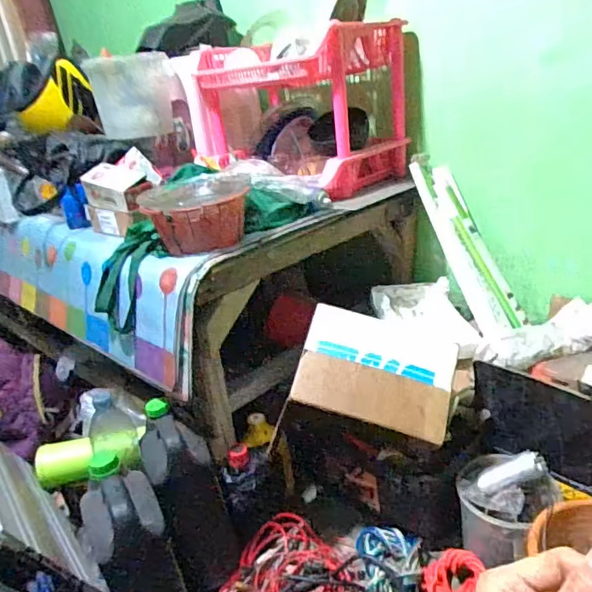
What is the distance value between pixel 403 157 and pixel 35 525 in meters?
1.054

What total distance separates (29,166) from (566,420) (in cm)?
126.2

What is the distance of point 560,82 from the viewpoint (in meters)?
1.011

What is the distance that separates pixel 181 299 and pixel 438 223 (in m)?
0.632

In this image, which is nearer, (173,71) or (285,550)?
(285,550)

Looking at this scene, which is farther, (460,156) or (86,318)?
(460,156)

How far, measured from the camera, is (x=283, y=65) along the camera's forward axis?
1.106 metres

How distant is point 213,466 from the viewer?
37.11 inches

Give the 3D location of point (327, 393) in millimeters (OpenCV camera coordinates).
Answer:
(55, 168, 871)

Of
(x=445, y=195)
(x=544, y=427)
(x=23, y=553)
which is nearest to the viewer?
(x=23, y=553)

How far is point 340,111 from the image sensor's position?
41.74 inches

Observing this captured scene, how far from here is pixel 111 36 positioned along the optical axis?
187.9cm

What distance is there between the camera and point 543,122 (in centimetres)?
106.4

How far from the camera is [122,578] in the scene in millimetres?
809

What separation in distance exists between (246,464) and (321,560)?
220 mm

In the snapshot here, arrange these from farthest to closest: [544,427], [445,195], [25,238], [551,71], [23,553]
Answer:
[25,238]
[445,195]
[551,71]
[544,427]
[23,553]

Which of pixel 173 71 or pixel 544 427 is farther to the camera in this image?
pixel 173 71

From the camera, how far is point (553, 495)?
0.858m

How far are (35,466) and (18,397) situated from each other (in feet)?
0.641

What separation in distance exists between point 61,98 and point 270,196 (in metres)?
0.704

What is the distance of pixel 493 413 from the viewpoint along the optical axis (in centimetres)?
94.4

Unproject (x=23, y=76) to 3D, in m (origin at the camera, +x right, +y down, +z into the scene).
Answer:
(-0.728, -0.585, 1.345)

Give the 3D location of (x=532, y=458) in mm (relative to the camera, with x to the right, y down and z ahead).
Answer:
(414, 283, 881)
